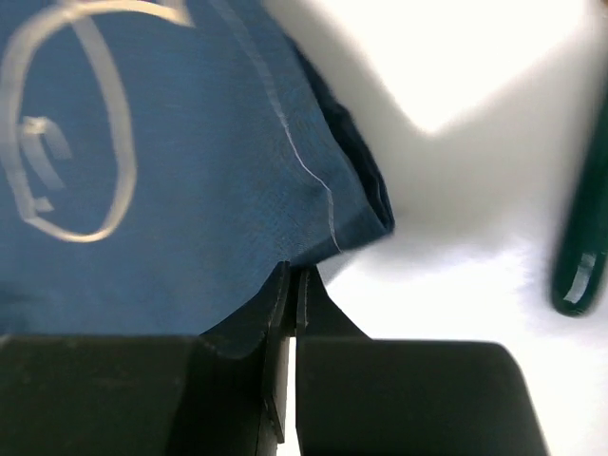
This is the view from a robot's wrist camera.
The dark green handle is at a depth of 12.4cm.
